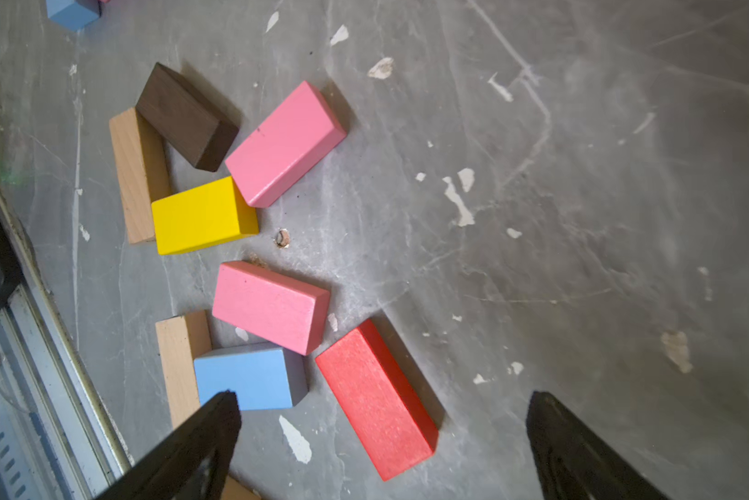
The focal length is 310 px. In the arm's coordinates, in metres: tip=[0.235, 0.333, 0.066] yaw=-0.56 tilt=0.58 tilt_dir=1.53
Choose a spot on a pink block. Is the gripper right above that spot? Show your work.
Pink block: pixel (301, 131)
Spot straight below the gripper: (414, 347)
Error right in the image ≈ -0.054 m
Error up in the image ≈ 0.099 m
Image right, in the arm's axes = (cos(yaw), sin(yaw)) = (cos(-0.56), sin(-0.56)) = (0.847, -0.531)
Image up, in the arm's axes = (-sin(yaw), cos(yaw)) = (0.531, 0.847)
Move = error right * image right + error up * image up = -0.054 * (0.847, -0.531) + 0.099 * (0.531, 0.847) = (0.007, 0.113) m
New position = tip + move = (0.235, 0.333) + (0.007, 0.113) = (0.242, 0.446) m
Length of the move = sqrt(0.007^2 + 0.113^2) = 0.113 m
Lined up (within 0.02 m)? 0.113 >= 0.02, so no
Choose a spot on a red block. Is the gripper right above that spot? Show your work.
Red block: pixel (377, 398)
Spot straight below the gripper: (414, 347)
Error right in the image ≈ -0.015 m
Error up in the image ≈ -0.019 m
Image right, in the arm's axes = (cos(yaw), sin(yaw)) = (cos(-0.56), sin(-0.56)) = (0.847, -0.531)
Image up, in the arm's axes = (-sin(yaw), cos(yaw)) = (0.531, 0.847)
Move = error right * image right + error up * image up = -0.015 * (0.847, -0.531) + (-0.019) * (0.531, 0.847) = (-0.023, -0.008) m
New position = tip + move = (0.235, 0.333) + (-0.023, -0.008) = (0.212, 0.325) m
Length of the move = sqrt((-0.023)^2 + (-0.008)^2) = 0.024 m
Lined up (within 0.02 m)? 0.024 >= 0.02, so no
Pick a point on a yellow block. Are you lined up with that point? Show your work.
Yellow block: pixel (206, 216)
Spot straight below the gripper: (414, 347)
Error right in the image ≈ -0.115 m
Error up in the image ≈ 0.060 m
Image right, in the arm's axes = (cos(yaw), sin(yaw)) = (cos(-0.56), sin(-0.56)) = (0.847, -0.531)
Image up, in the arm's axes = (-sin(yaw), cos(yaw)) = (0.531, 0.847)
Move = error right * image right + error up * image up = -0.115 * (0.847, -0.531) + 0.060 * (0.531, 0.847) = (-0.066, 0.112) m
New position = tip + move = (0.235, 0.333) + (-0.066, 0.112) = (0.169, 0.445) m
Length of the move = sqrt((-0.066)^2 + 0.112^2) = 0.130 m
Lined up (within 0.02 m)? 0.130 >= 0.02, so no
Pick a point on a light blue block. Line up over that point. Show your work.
Light blue block: pixel (261, 371)
Spot straight below the gripper: (414, 347)
Error right in the image ≈ -0.079 m
Error up in the image ≈ -0.017 m
Image right, in the arm's axes = (cos(yaw), sin(yaw)) = (cos(-0.56), sin(-0.56)) = (0.847, -0.531)
Image up, in the arm's axes = (-sin(yaw), cos(yaw)) = (0.531, 0.847)
Move = error right * image right + error up * image up = -0.079 * (0.847, -0.531) + (-0.017) * (0.531, 0.847) = (-0.076, 0.028) m
New position = tip + move = (0.235, 0.333) + (-0.076, 0.028) = (0.159, 0.361) m
Length of the move = sqrt((-0.076)^2 + 0.028^2) = 0.081 m
Lined up to begin with (within 0.02 m)? 0.081 >= 0.02, so no
